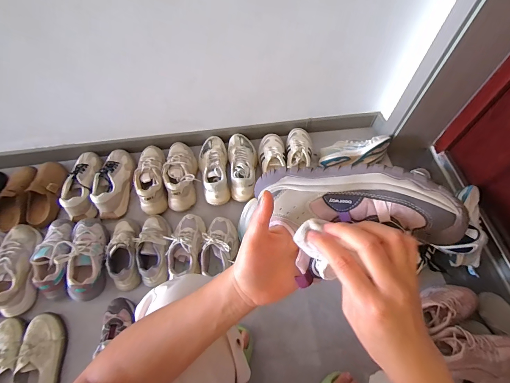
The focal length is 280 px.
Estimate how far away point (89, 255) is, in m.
0.773
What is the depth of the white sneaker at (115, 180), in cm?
94.7
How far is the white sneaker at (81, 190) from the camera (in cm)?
94.6
